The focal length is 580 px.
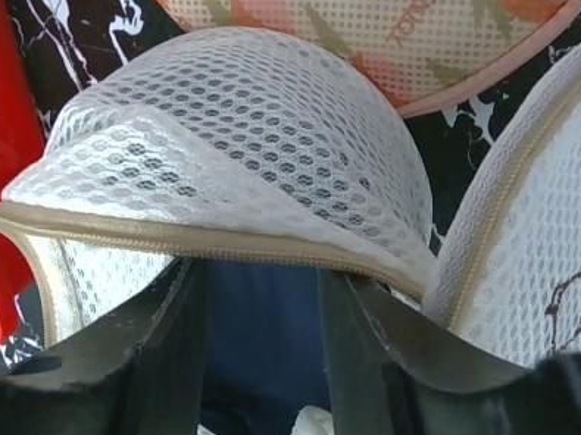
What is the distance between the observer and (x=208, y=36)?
0.177 meters

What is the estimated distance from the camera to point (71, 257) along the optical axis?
0.148 meters

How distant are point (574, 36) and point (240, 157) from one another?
14.2 centimetres

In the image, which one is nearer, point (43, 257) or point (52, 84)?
point (43, 257)

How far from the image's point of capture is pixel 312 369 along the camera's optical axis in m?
0.188

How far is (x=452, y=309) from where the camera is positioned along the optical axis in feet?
0.418

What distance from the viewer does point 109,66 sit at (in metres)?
0.276

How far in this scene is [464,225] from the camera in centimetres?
13.1

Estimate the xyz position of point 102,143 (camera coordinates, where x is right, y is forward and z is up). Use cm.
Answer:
(-4.2, 12.7, 1.7)

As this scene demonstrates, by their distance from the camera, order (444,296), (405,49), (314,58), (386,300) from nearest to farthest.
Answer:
(386,300) → (444,296) → (314,58) → (405,49)

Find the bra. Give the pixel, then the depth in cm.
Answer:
(265, 337), 19.2 cm

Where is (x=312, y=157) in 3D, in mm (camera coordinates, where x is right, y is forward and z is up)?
(5, 134, 14)

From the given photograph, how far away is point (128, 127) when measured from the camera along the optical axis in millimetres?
127

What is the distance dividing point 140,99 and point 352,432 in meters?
0.091

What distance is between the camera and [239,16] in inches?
8.70

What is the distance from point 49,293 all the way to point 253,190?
0.238 ft

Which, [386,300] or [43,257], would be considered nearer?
[386,300]

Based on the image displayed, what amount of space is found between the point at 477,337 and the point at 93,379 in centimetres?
9.5
